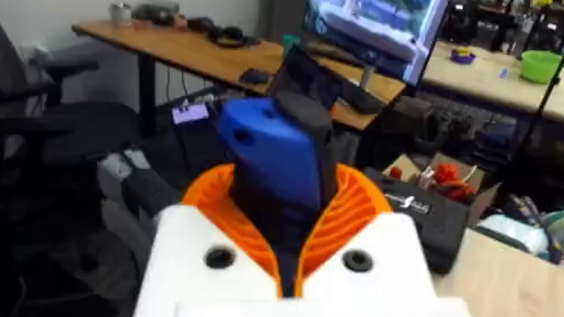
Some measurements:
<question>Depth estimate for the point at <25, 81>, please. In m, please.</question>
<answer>Around 1.74 m.</answer>
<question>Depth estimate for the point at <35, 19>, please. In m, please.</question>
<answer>Around 2.07 m.</answer>
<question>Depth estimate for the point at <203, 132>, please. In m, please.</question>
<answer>Around 1.14 m.</answer>
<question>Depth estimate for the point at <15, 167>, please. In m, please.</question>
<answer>Around 2.13 m.</answer>
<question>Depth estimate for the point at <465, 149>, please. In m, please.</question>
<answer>Around 2.78 m.</answer>
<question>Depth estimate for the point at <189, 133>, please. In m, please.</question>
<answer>Around 1.13 m.</answer>
